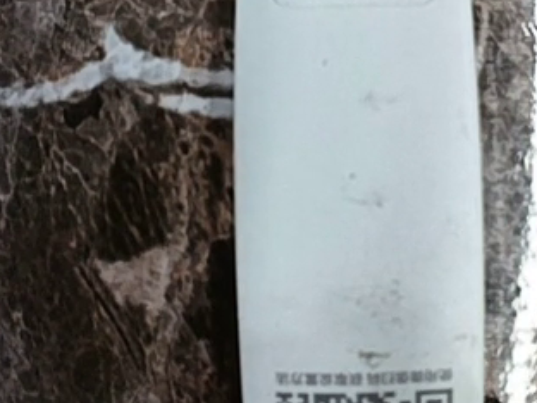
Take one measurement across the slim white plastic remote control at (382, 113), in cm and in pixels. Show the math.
True size ≈ 3.4 cm
Opposite edges: (234, 115), (477, 112)
Apparent size = √((477 - 234)² + (115 - 112)²) = 243 px
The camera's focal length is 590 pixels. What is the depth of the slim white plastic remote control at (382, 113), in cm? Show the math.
Depth = focal length × true size / apparent size = 590 × 3.4 / 243 = 8.3 cm
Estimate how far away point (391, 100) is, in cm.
8.2
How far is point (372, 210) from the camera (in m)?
0.080
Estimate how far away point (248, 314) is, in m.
0.078
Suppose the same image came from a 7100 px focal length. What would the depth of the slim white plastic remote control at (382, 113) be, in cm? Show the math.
Depth = focal length × true size / apparent size = 7100 × 3.4 / 243 = 99.3 cm
